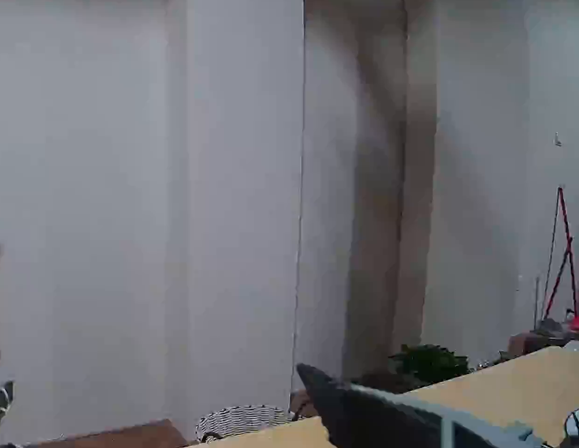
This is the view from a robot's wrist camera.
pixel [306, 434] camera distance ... 51cm
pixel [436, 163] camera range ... 234cm
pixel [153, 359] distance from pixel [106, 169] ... 80cm
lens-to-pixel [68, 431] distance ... 160cm
